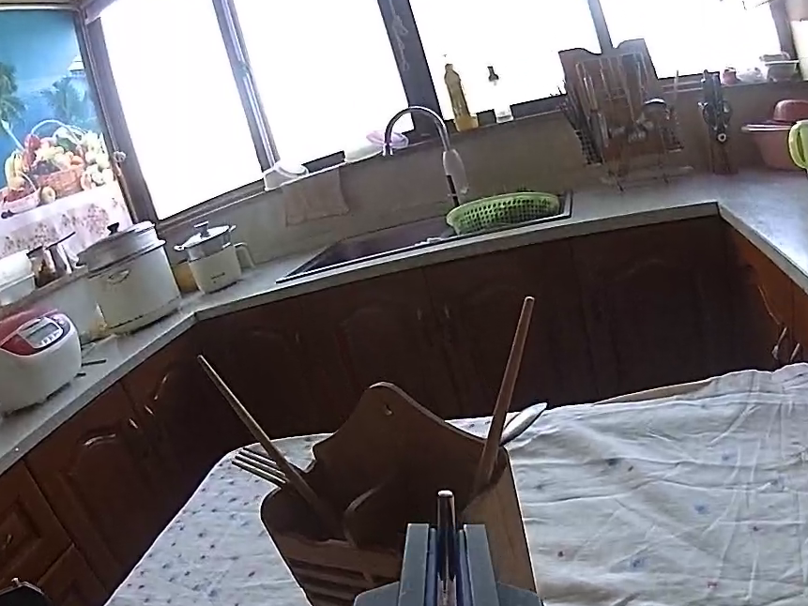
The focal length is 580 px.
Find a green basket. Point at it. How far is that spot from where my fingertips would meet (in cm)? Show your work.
Where the fingertips would meet: at (442, 550), depth ≈ 12.9 cm
Green basket: at (517, 206), depth ≈ 134.9 cm
Forward = object depth − fingertip depth = 134.9 − 12.9 = 122.0 cm
Right of the fingertips ≈ 19.4 cm
Down from the fingertips ≈ -48.4 cm
Straight-line distance = √(forward² + right² + down²) = √(122.0² + 19.4² + (-48.4)²) = 132.7 cm
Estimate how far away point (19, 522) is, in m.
0.934
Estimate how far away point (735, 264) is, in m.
1.093
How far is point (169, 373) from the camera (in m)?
1.443
